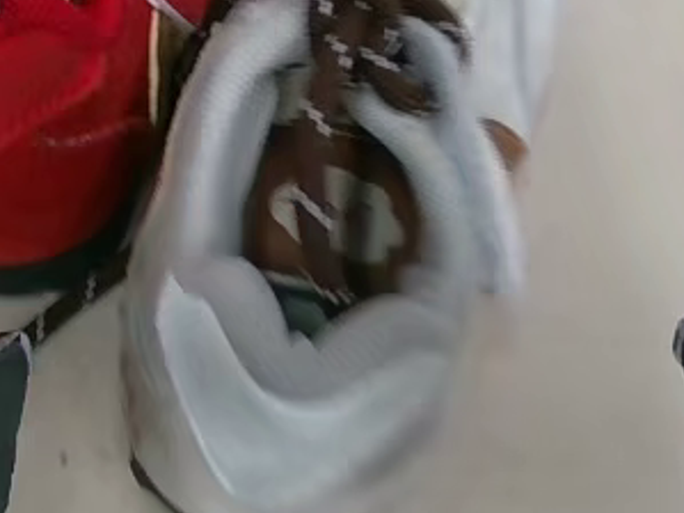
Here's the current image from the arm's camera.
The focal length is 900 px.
Prompt: From the camera, how far is the point at (492, 433)?
Response: About 0.155 m.

Prompt: What's the z-distance of the red shoe @ (56, 51) from the camera?
Response: About 0.140 m.

Prompt: need distance the red shoe @ (56, 51) to the little white shoe @ (330, 280)
Response: About 0.057 m.

Prompt: Figure out whether the little white shoe @ (330, 280) or the point at (12, 344) is nearer the camera.
Response: The point at (12, 344).

Prompt: How far is the point at (355, 417) from me, looking through this camera?
Response: About 0.132 m.

Prompt: depth from camera for the point at (380, 37)
Response: About 0.136 m.

Prompt: Can you tell how far the point at (250, 445) is from the camera?
Response: About 0.132 m.

Prompt: How far is the point at (355, 417) from the point at (380, 37)?
Response: About 0.057 m.

